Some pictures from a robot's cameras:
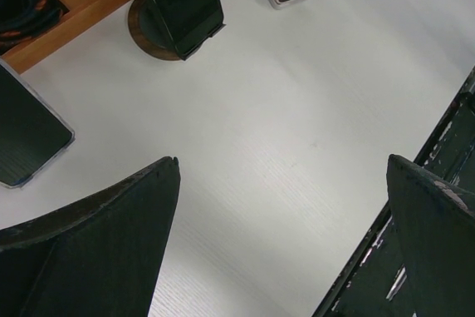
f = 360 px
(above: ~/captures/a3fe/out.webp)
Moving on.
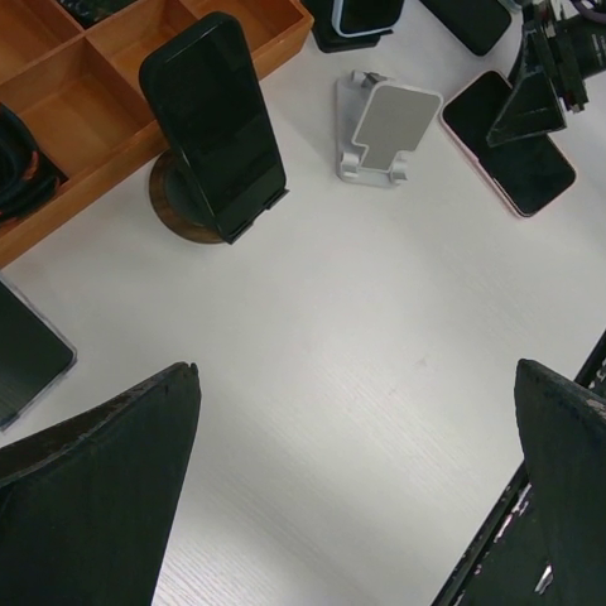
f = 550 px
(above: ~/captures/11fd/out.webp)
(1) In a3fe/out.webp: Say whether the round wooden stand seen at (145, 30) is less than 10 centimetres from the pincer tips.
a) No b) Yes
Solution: a
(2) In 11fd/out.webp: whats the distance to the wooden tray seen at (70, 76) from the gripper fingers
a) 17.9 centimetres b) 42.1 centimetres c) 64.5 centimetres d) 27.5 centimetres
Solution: b
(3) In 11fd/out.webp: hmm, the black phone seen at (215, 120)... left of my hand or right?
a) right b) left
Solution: b
